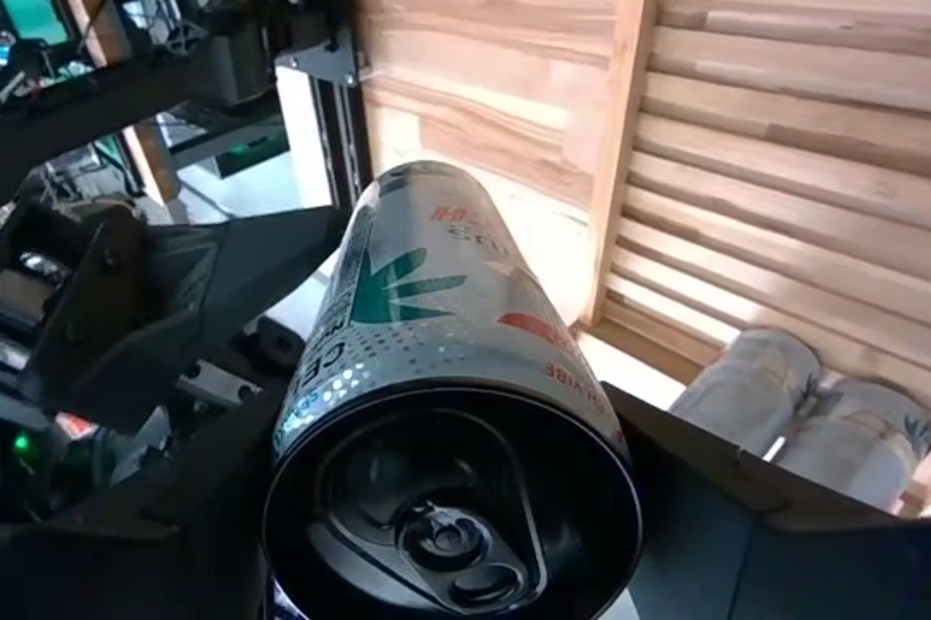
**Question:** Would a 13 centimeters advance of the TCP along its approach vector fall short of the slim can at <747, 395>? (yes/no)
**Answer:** Yes

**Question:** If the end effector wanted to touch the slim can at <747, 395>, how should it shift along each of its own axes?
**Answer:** 211 millimeters right, then 107 millimeters down, then 206 millimeters forward

